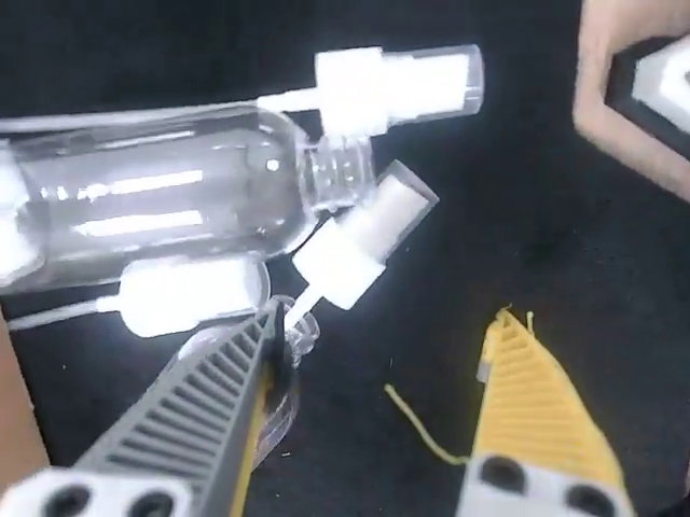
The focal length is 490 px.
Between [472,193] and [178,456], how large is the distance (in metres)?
0.114

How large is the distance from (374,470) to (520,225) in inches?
4.30

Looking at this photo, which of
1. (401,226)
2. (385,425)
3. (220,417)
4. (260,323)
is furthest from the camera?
(385,425)

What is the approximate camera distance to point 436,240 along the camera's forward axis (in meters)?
0.161

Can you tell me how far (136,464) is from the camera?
8.0cm

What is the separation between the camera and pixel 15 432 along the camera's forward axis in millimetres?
173

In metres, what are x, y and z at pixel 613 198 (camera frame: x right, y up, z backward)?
(0.085, 0.016, -0.148)

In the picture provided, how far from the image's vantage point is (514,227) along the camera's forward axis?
0.511ft

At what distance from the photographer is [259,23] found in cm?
15.6

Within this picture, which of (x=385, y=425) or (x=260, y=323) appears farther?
(x=385, y=425)

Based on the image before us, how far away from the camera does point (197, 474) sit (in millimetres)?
81

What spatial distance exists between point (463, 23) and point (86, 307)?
0.526ft

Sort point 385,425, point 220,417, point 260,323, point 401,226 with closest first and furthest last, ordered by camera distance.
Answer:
point 220,417 → point 260,323 → point 401,226 → point 385,425

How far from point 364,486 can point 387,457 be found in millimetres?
17

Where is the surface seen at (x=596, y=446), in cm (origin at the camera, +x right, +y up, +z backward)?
(4.6, -3.4, -8.6)

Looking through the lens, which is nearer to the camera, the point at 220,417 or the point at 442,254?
the point at 220,417

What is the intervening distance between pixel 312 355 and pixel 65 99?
0.423 ft

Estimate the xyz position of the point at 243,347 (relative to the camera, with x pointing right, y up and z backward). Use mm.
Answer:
(-21, -23, -116)

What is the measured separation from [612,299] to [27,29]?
0.717ft

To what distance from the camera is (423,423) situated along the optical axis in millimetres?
181

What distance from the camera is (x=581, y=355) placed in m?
0.163

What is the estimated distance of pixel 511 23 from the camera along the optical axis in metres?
0.143

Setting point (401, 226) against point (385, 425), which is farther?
point (385, 425)
